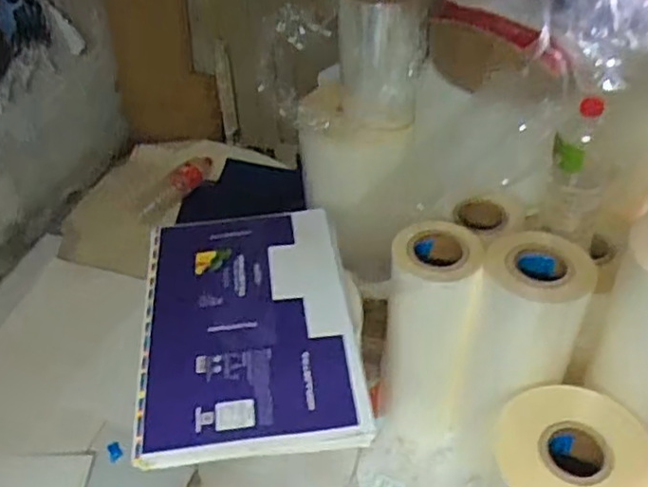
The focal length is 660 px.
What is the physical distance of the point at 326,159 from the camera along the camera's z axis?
1367 millimetres

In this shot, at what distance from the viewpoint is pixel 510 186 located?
1.079 metres

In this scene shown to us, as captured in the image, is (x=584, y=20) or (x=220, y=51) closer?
(x=584, y=20)

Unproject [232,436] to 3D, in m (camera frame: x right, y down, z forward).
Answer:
(-0.113, 0.239, 0.824)

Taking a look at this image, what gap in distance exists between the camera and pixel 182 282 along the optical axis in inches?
40.59

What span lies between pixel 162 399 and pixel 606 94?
0.719 m

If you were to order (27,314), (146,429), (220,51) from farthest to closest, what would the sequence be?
(220,51), (27,314), (146,429)

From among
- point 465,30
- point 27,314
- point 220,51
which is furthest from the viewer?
point 220,51

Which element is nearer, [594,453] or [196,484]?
[594,453]

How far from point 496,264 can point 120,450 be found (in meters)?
0.910

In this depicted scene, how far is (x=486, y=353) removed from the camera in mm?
986

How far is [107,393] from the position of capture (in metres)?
1.531

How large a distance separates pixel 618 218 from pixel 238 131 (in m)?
1.413

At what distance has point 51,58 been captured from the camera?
191.3 centimetres

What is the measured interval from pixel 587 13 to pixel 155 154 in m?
1.490

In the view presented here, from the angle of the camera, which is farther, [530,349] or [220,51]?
[220,51]

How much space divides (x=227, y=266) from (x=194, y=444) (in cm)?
31.1

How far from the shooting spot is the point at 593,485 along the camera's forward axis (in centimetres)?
86.1

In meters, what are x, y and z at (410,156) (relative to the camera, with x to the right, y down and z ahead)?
(0.157, -0.159, 1.208)

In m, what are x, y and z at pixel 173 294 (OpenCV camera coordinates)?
(-0.229, 0.078, 1.009)

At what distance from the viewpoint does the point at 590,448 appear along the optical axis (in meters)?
0.910

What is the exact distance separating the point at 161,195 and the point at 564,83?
1446 millimetres

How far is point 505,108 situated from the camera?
42.05 inches
